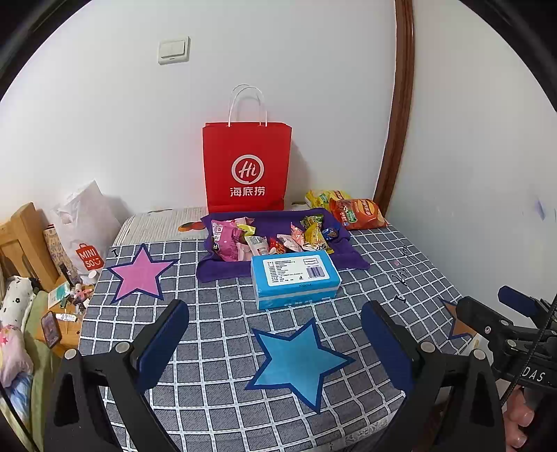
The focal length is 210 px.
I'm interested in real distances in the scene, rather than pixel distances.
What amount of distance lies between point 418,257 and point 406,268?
0.097 metres

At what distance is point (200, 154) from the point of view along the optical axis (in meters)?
0.581

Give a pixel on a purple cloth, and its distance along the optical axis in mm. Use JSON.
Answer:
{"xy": [223, 269], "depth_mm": 420}

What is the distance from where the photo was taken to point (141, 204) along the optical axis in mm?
607

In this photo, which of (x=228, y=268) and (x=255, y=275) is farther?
(x=228, y=268)

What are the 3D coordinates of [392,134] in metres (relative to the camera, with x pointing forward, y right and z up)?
(0.682, 0.467, 0.428)

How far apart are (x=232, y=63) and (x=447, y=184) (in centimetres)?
77.0

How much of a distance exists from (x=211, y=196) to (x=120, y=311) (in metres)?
0.374

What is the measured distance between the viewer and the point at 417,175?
25.51 inches

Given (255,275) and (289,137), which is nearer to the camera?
(255,275)

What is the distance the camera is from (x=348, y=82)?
54.6cm

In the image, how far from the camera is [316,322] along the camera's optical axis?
1.187 ft

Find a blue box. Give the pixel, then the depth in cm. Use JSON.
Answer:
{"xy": [294, 278], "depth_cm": 37.0}

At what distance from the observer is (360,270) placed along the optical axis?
0.484m

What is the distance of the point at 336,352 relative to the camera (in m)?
0.307

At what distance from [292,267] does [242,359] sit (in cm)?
18.7

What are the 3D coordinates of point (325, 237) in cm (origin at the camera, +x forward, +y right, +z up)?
(54.4, 13.0, 0.9)

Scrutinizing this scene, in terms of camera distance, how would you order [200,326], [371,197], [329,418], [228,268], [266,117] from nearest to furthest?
[329,418] → [200,326] → [228,268] → [266,117] → [371,197]

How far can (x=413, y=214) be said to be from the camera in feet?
2.316
